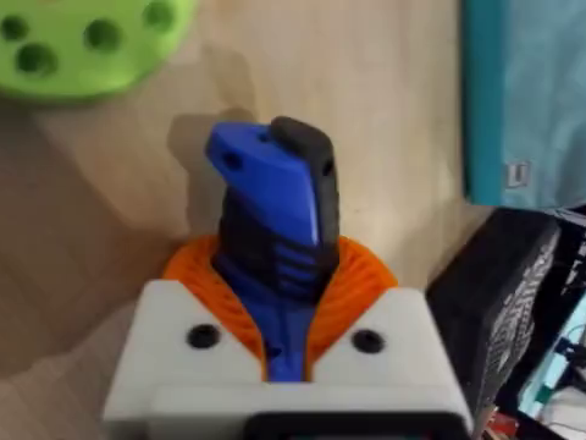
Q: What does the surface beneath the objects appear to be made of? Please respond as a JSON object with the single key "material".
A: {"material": "wood"}
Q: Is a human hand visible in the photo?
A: No, no human hand is visible in the photo.
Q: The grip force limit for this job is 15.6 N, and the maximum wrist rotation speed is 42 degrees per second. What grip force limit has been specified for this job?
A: The specified grip force limit is 15.6 N.
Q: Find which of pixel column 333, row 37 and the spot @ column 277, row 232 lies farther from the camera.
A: pixel column 333, row 37
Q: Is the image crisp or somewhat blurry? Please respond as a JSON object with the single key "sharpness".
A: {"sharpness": "somewhat blurry"}
